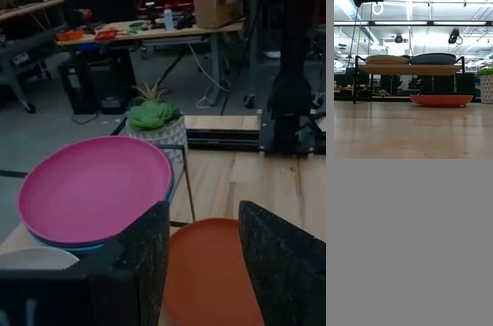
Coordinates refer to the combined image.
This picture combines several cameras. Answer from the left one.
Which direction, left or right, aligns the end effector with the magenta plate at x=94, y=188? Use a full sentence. To bring the tool in line with the magenta plate at x=94, y=188, nudge it left.
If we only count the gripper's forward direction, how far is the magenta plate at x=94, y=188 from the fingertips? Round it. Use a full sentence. The axial distance from the jaws to the magenta plate at x=94, y=188 is 0.26 metres.
